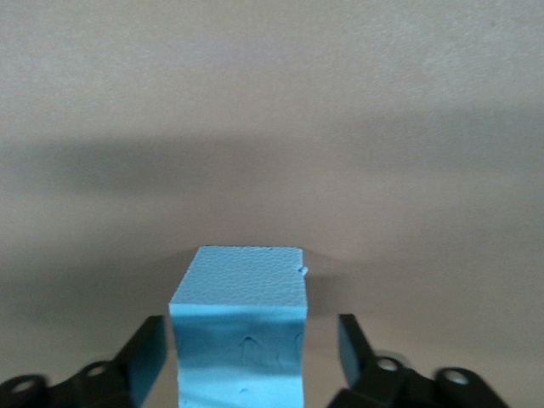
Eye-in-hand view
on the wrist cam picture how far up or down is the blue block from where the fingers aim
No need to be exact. up: 2 cm
